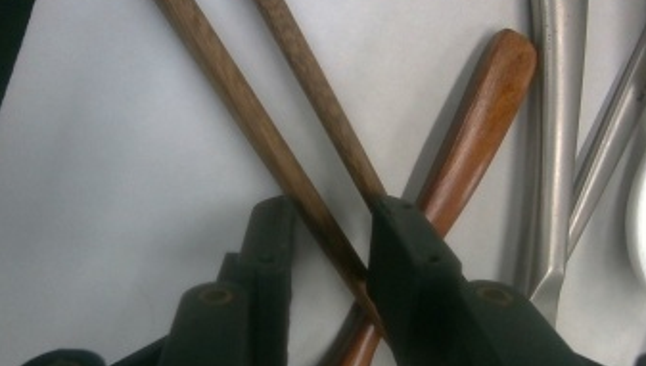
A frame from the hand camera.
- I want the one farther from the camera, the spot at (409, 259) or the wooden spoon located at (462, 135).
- The farther one is the wooden spoon located at (462, 135).
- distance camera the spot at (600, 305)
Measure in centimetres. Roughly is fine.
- Around 16 centimetres.
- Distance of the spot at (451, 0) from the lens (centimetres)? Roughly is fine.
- I'd estimate 12 centimetres.
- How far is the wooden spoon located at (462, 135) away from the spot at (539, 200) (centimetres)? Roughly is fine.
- Just about 4 centimetres.
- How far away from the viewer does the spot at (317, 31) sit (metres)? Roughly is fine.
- That's 0.11 metres.
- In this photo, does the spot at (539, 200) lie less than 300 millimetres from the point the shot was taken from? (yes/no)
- yes
